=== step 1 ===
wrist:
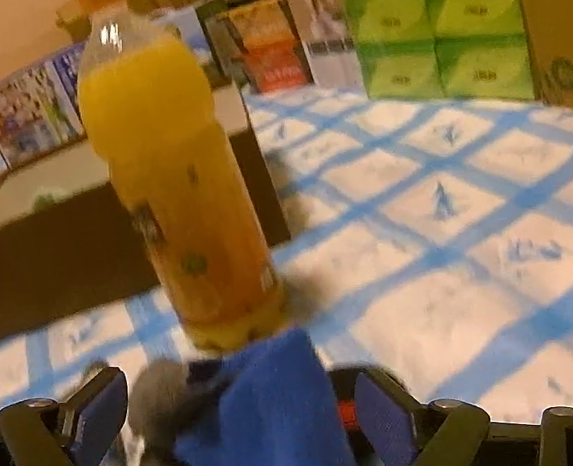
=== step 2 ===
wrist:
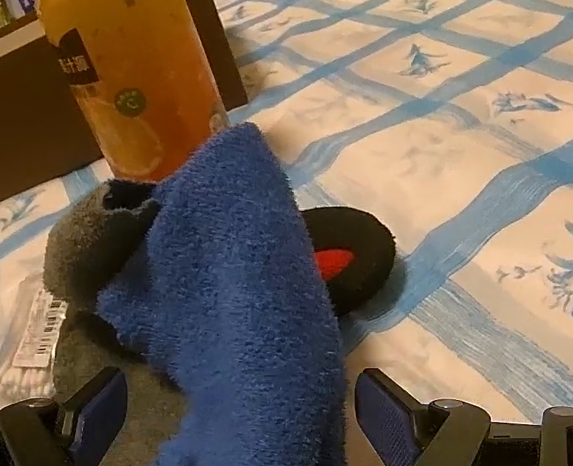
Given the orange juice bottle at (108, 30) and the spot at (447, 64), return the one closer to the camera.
orange juice bottle at (108, 30)

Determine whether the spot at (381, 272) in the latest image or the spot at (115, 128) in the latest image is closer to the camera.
spot at (381, 272) in the latest image

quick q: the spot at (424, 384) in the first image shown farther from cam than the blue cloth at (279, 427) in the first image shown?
yes

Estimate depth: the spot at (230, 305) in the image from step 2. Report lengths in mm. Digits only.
156

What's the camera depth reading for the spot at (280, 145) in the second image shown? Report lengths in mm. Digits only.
357

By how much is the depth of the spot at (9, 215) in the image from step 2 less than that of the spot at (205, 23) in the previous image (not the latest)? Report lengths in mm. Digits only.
587

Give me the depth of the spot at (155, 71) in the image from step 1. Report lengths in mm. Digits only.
306

